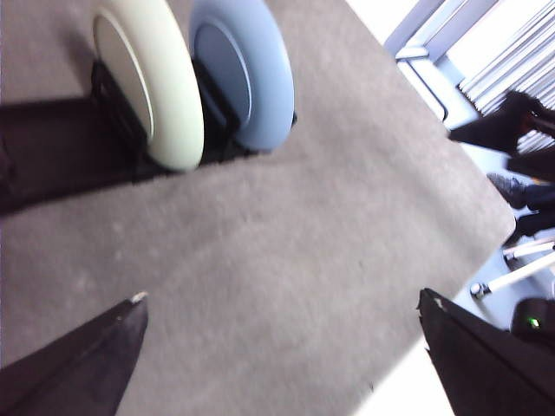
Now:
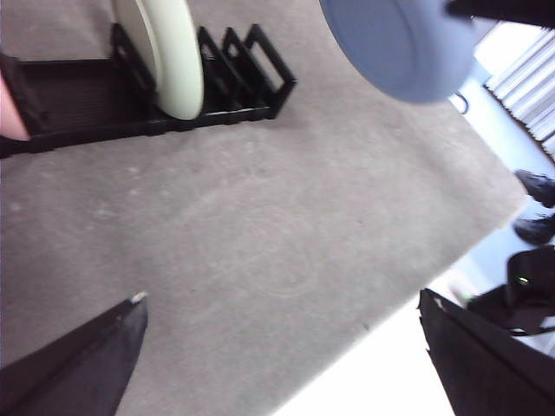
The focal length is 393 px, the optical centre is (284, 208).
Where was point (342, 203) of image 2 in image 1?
[341, 245]
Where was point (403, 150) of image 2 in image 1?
[399, 178]
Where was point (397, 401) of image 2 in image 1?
out of view
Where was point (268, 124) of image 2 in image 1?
[263, 160]
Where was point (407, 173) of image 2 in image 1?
[403, 205]
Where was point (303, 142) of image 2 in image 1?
[299, 178]
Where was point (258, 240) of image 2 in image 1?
[257, 298]
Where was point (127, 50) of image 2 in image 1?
[110, 92]
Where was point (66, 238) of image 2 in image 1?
[43, 320]
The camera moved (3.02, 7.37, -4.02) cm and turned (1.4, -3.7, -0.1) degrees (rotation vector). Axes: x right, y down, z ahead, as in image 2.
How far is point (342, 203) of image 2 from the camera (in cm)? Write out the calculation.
Match in image 1: (341, 245)
Lens distortion: small
Without the rotation = (341, 245) rotated by (-1.4, 3.7, 0.1) degrees = (367, 255)
Disparity in y = 255 − 203 = 52 px
Pixels from centre = 255 − 208 = 47 px
Depth = (focal length × move down − pixels from centre × move ahead) / disparity = (393 × 7.37 − 47 × (-4.02)) / 52 = (2896.41 − (-188.94)) / 52 = 3085.35 / 52 = 59.3 cm
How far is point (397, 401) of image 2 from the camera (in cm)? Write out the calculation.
Match in image 1: out of view, so can't triangulate
Depth by eye ≈ 46.2 cm
